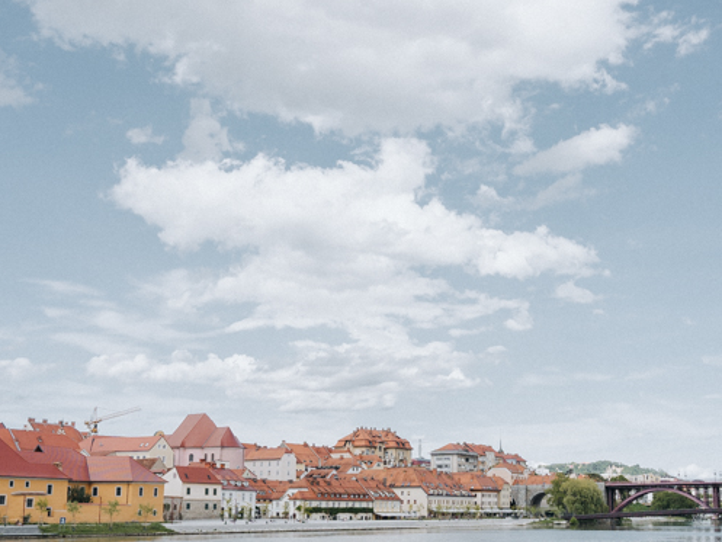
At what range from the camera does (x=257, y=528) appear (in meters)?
78.8

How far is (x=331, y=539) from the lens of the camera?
192ft

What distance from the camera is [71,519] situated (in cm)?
7677

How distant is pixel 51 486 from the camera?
7640 cm

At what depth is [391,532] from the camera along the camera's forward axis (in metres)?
77.2

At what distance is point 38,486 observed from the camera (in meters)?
75.7
